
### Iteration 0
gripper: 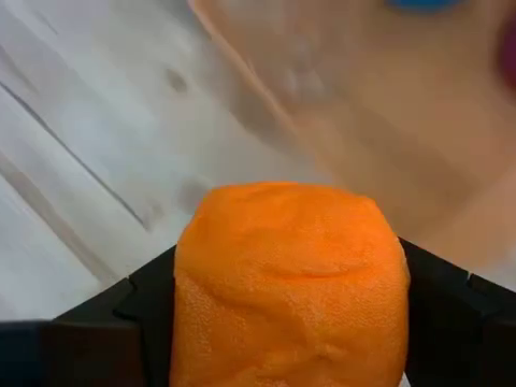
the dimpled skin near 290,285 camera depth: 7.4cm
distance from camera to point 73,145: 24.0cm
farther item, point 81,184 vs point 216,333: point 81,184
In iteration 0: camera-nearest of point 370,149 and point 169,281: point 169,281

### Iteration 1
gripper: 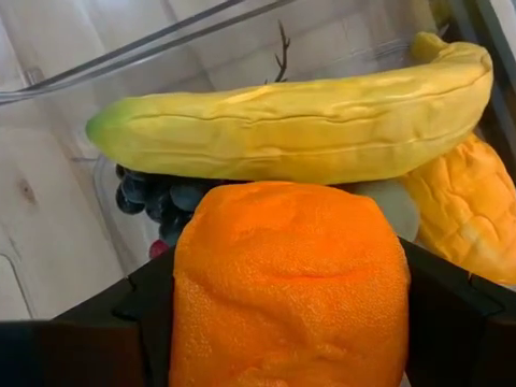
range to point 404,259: 8.3cm

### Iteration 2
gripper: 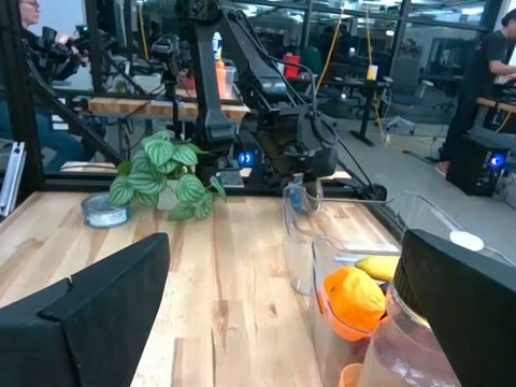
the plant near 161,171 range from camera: 64.9cm
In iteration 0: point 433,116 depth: 20.6cm
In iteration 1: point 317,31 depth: 21.3cm
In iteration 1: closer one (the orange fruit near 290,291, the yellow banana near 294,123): the orange fruit
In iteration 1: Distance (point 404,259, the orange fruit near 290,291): 3.0cm
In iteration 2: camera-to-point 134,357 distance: 8.3cm
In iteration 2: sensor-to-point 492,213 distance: 282.3cm
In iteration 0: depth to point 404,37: 21.6cm
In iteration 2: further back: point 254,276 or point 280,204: point 280,204
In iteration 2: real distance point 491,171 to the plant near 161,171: 339.4cm
